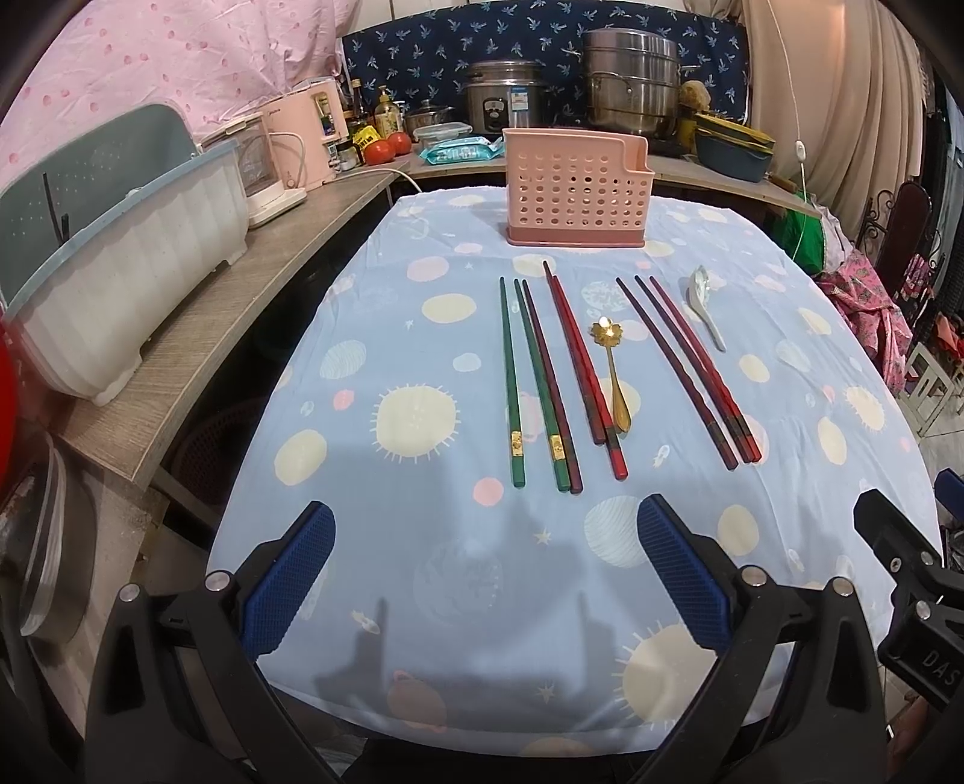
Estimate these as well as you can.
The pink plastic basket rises 0.138 m from the table.
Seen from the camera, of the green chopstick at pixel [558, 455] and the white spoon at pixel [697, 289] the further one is the white spoon.
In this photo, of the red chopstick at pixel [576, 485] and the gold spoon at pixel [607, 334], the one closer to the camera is the red chopstick.
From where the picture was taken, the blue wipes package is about 0.717 m away.
